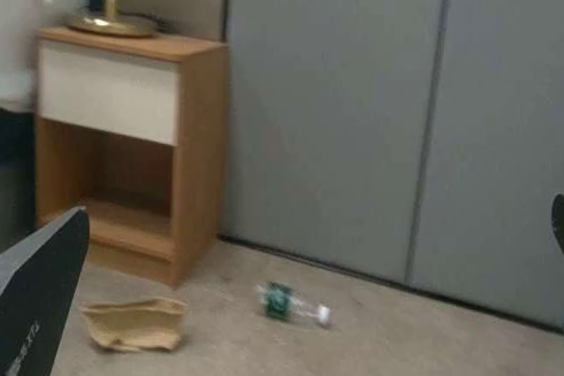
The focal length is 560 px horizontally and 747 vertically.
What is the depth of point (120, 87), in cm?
133.1
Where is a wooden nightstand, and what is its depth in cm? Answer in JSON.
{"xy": [130, 108], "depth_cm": 133.6}
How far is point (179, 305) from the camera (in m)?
1.193
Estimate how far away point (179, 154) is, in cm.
132.3
